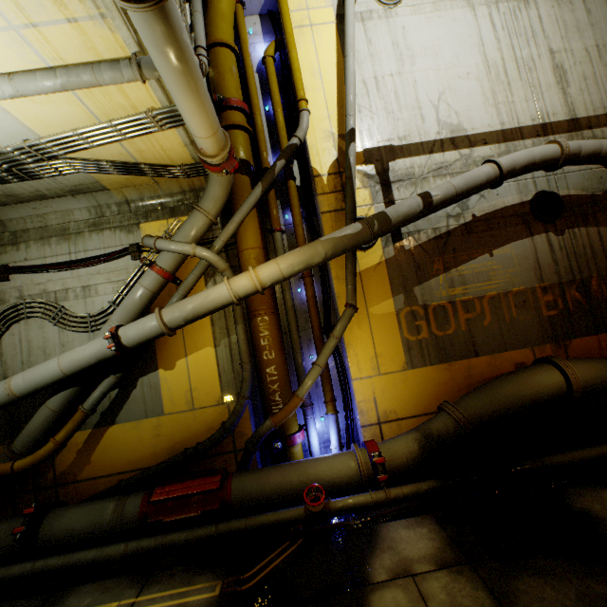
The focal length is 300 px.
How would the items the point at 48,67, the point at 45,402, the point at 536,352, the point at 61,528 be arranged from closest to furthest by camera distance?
the point at 48,67 < the point at 61,528 < the point at 45,402 < the point at 536,352

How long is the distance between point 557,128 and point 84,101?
1036 centimetres

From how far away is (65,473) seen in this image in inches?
261

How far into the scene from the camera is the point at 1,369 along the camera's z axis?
268 inches

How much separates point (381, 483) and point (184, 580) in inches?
131

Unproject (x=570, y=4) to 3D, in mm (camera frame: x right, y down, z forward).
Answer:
(7147, -8011, 8125)

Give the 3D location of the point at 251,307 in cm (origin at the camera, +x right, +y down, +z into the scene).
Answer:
(-117, 10, 689)

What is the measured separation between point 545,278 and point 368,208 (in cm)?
462

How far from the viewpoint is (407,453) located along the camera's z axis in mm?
5668

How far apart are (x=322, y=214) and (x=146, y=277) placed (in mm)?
4214

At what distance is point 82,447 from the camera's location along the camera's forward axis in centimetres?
670

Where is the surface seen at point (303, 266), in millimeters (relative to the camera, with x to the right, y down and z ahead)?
(-9, -746, 6047)

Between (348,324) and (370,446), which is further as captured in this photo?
(348,324)

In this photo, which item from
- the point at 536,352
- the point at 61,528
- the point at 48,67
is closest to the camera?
the point at 48,67

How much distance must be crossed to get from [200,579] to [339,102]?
9.92 m

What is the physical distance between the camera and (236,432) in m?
6.81

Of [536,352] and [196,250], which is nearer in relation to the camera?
[196,250]

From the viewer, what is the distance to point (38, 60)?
3799 millimetres

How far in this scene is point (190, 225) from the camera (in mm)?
6496

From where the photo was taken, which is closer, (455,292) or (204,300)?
(204,300)

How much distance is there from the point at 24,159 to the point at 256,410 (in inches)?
261

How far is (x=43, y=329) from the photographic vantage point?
692 cm

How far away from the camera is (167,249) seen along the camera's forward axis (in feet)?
20.6
